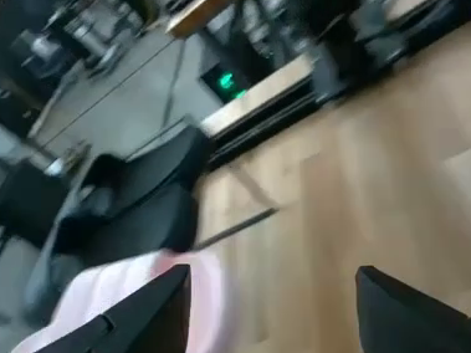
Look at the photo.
How much approach distance remains between the fingertips and the pink slide?
approx. 15 centimetres
What's the lateral misalignment of the pink slide relative to the jaws?
11 centimetres left
